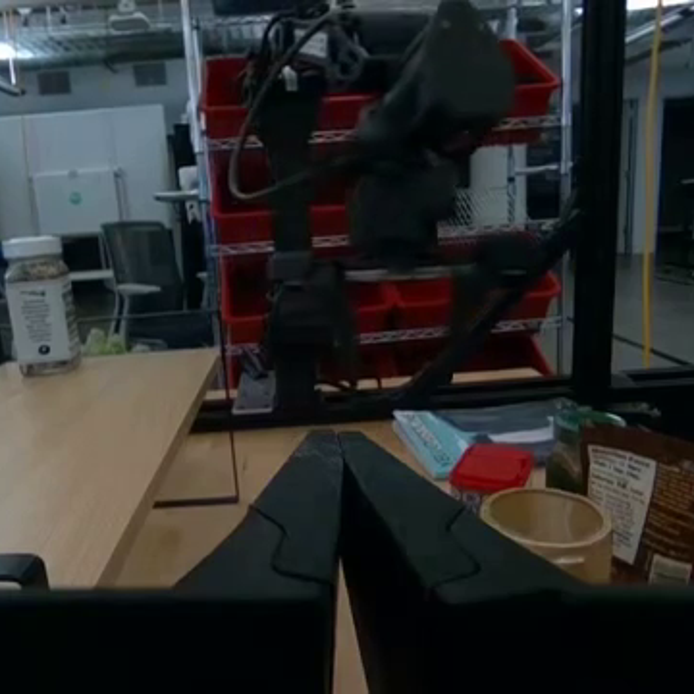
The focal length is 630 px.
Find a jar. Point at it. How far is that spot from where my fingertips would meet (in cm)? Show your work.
Where the fingertips would meet: at (345, 462), depth: about 11.0 cm
Jar: at (37, 276), depth: about 47.5 cm
Forward = object depth - fingertip depth = 47.5 - 11.0 = 36.5 cm
Right of the fingertips: about -20.1 cm
Down from the fingertips: about -7.8 cm
Distance = sqrt(forward^2 + right^2 + down^2) = sqrt(36.5^2 + (-20.1)^2 + (-7.8)^2) = 42.4 cm
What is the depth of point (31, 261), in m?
0.476
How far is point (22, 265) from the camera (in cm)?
47.3
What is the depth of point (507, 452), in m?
0.438
